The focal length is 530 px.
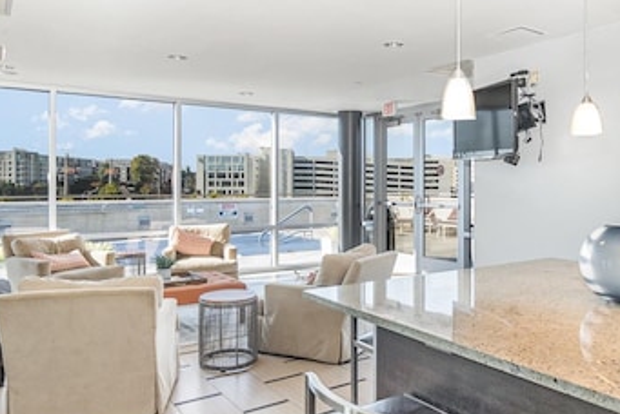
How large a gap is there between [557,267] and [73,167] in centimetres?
618

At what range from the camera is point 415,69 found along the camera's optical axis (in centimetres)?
552

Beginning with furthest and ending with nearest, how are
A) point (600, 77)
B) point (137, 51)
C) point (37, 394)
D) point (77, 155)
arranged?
1. point (77, 155)
2. point (137, 51)
3. point (600, 77)
4. point (37, 394)

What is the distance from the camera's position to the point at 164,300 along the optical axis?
3800 millimetres

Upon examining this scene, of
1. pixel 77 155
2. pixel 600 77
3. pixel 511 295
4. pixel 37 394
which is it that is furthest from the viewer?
pixel 77 155

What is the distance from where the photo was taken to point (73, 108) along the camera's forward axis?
703cm

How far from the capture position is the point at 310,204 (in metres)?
8.65

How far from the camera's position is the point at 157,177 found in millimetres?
7540

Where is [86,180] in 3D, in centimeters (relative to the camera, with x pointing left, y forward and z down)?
(283, 711, -34)

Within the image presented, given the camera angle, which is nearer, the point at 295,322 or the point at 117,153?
the point at 295,322

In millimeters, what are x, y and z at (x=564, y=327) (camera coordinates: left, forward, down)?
(-740, 1478, 350)

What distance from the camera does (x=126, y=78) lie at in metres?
6.26

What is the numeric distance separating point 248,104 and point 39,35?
370 cm

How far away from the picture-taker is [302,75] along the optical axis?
587 cm

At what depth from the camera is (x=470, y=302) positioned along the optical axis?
1.82m

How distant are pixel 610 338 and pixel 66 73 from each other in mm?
6051

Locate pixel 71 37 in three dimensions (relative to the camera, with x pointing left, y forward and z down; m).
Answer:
(1.92, 4.55, -1.39)

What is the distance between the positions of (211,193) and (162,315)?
4719 millimetres

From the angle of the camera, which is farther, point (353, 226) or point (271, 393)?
point (353, 226)

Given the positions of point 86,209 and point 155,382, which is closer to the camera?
point 155,382

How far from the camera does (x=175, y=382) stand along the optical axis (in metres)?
3.67

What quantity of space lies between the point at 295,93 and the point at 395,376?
5.44 m

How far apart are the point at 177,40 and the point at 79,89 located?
2910 millimetres
